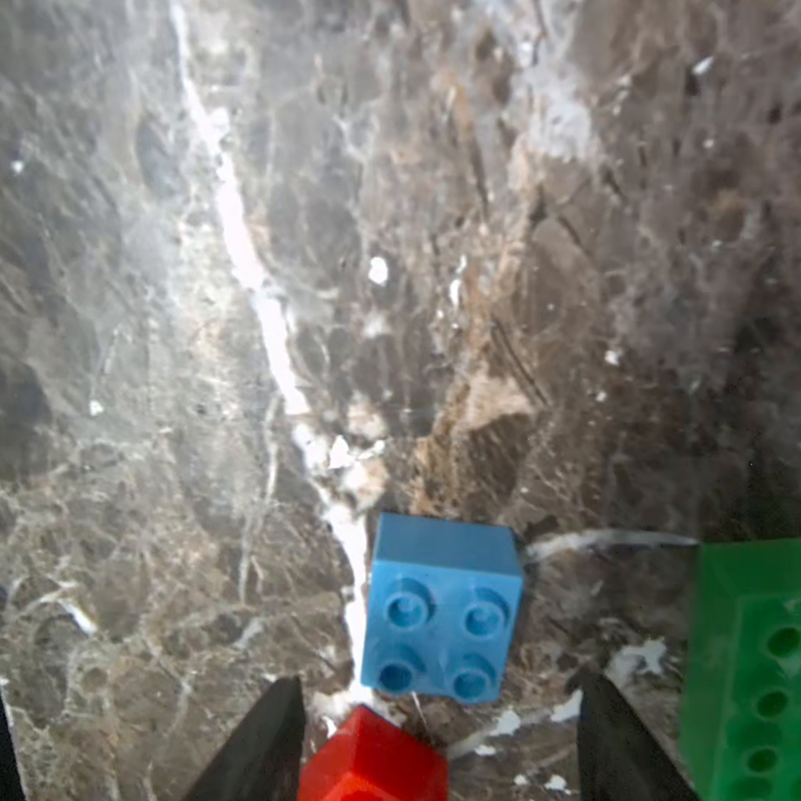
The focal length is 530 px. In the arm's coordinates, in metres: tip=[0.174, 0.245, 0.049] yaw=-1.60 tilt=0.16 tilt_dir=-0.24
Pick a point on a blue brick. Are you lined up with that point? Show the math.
Blue brick: at (446, 572)
Where the gripper would land: (430, 626)
Error right in the picture ≈ 0.004 m
Error up in the picture ≈ 0.012 m
Picture right, in the arm's axes = (cos(yaw), sin(yaw)) = (cos(-1.60), sin(-1.60)) = (-0.029, -1.000)
Picture up, in the arm's axes = (-sin(yaw), cos(yaw)) = (1.000, -0.029)
Move = error right * picture right + error up * picture up = 0.004 * (-0.029, -1.000) + 0.012 * (1.000, -0.029) = (0.012, -0.004) m
New position = tip + move = (0.174, 0.245) + (0.012, -0.004) = (0.186, 0.241) m
Length of the move = sqrt(0.012^2 + (-0.004)^2) = 0.013 m
Lined up (within 0.02 m)? 0.013 < 0.02, so yes
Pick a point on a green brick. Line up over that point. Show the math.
Green brick: at (791, 604)
Where the gripper would land: (430, 626)
Error right in the picture ≈ 0.077 m
Error up in the picture ≈ 0.006 m
Picture right, in the arm's axes = (cos(yaw), sin(yaw)) = (cos(-1.60), sin(-1.60)) = (-0.029, -1.000)
Picture up, in the arm's axes = (-sin(yaw), cos(yaw)) = (1.000, -0.029)
Move = error right * picture right + error up * picture up = 0.077 * (-0.029, -1.000) + 0.006 * (1.000, -0.029) = (0.004, -0.077) m
New position = tip + move = (0.174, 0.245) + (0.004, -0.077) = (0.178, 0.168) m
Length of the move = sqrt(0.004^2 + (-0.077)^2) = 0.077 m
Lined up already (within 0.02 m)? 0.077 >= 0.02, so no
